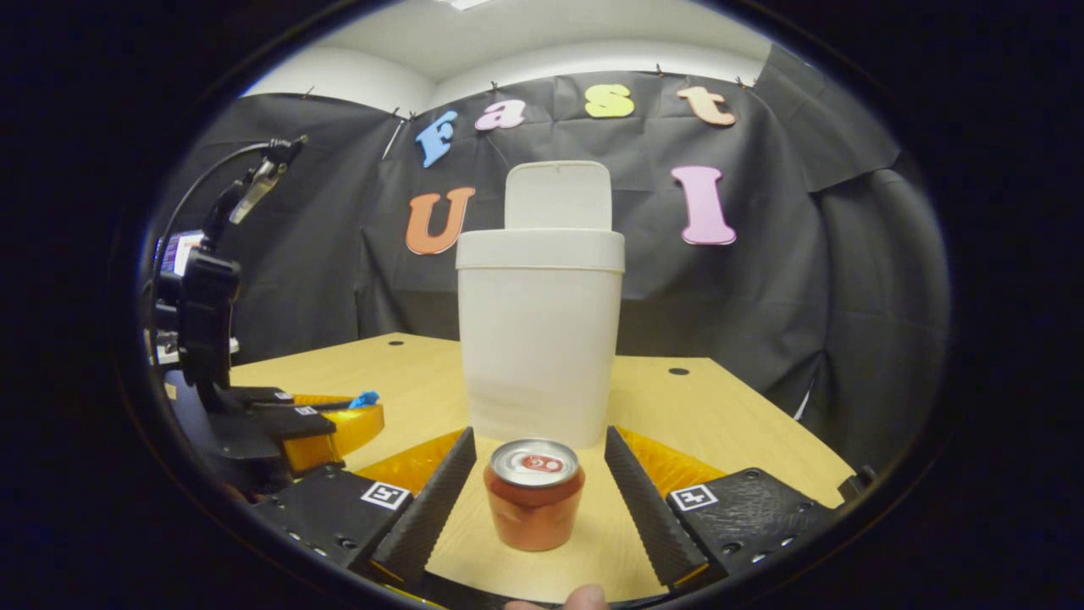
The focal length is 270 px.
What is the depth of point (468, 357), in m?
0.30
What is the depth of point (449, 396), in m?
0.45
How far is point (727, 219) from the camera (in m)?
0.59
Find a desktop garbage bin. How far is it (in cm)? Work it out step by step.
Location: (540, 339)
Edges: (457, 295), (620, 308)
Apparent size = √((620 − 457)² + (308 − 295)²) = 164 px
Actual size ≈ 18.4 cm
Distance from the camera = focal length × actual size / apparent size = 270 × 18.4 / 164 = 30.3 cm
